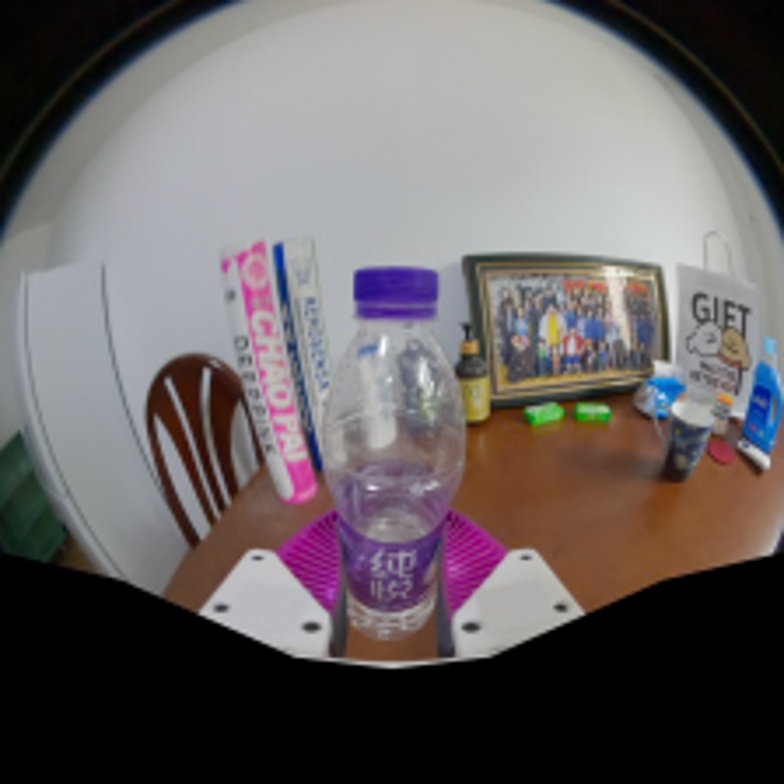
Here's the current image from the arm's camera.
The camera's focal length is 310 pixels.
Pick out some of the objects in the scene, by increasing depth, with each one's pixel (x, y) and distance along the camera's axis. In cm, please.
1. pink shuttlecock tube: [267, 383]; 38.2 cm
2. green wrapped candy: [586, 411]; 54.1 cm
3. brown pump bottle: [470, 372]; 57.1 cm
4. green wrapped candy: [551, 411]; 57.3 cm
5. framed group photo: [547, 327]; 62.3 cm
6. brown wooden chair: [194, 397]; 65.8 cm

